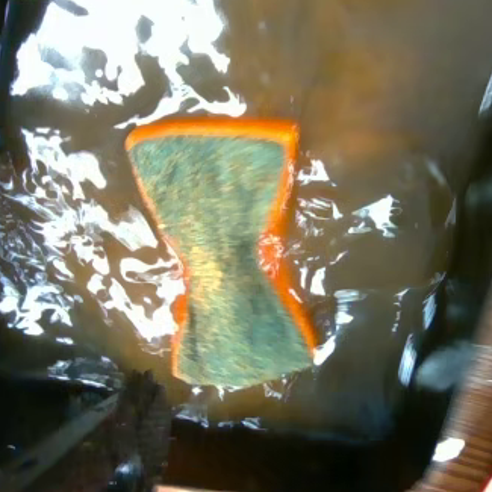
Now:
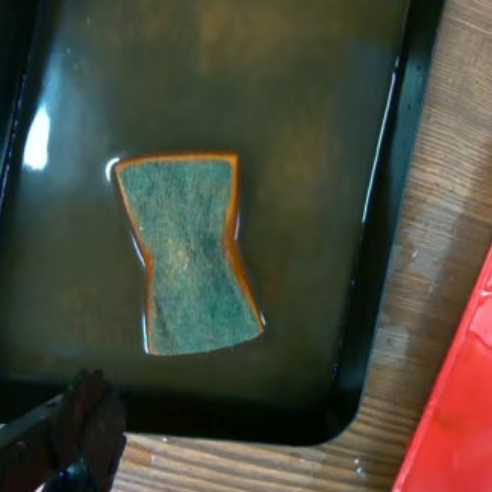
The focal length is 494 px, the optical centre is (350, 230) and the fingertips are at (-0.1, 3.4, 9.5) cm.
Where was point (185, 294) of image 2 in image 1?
[216, 317]
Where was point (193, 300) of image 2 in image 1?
[225, 326]
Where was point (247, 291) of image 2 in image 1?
[293, 306]
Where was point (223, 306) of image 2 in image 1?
[263, 329]
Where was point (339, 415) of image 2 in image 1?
[411, 465]
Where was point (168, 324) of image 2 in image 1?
[199, 346]
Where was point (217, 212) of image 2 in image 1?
[261, 211]
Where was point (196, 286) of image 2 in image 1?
[230, 307]
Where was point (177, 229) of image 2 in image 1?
[207, 232]
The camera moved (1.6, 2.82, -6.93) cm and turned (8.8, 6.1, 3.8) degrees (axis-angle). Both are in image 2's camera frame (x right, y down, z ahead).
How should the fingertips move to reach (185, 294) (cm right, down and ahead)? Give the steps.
In image 1: (216, 317)
Lens distortion: small
Corrected for the turn = (216, 317) rotated by (-8.8, -6.1, -3.8) degrees = (160, 414)
Parallax in y = 414 - 294 = 120 px
Pixels from centre = 414 - 230 = 184 px
Depth = (focal length * move down - pixels from centre * move ahead) / parallax = (494 * 2.82 - 184 * (-6.93)) / 120 = (1393.08 - (-1275.12)) / 120 = 2668.2 / 120 = 22.2 cm
Right of the camera = (x - centre x) * depth / focal length = (185 - 350) * 22.2 / 494 = -7.4 cm
Down from the camera = (y - centre y) * depth / focal length = (294 - 230) * 22.2 / 494 = 2.9 cm
From the fingertips = (right, down, depth) - fingertips = (-7.4, 2.9, 22.2) - (-0.1, 3.4, 9.5) = (-7.3, -0.5, 12.7) cm
Between the fingers? no
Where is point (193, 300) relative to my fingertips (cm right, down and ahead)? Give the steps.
In image 1: (225, 326)
Lens distortion: small
Corrected for the turn = (225, 326) rotated by (-8.8, -6.1, -3.8) degrees = (170, 423)
Parallax in y = 423 - 300 = 123 px
Pixels from centre = 423 - 230 = 193 px
Depth = (focal length * move down - pixels from centre * move ahead) / parallax = (494 * 2.82 - 193 * (-6.93)) / 123 = (1393.08 - (-1337.49)) / 123 = 2730.57 / 123 = 22.2 cm
Right of the camera = (x - centre x) * depth / focal length = (193 - 350) * 22.2 / 494 = -7.1 cm
Down from the camera = (y - centre y) * depth / focal length = (300 - 230) * 22.2 / 494 = 3.1 cm
From the fingertips = (right, down, depth) - fingertips = (-7.1, 3.1, 22.2) - (-0.1, 3.4, 9.5) = (-7.0, -0.3, 12.7) cm
Between the fingers? no
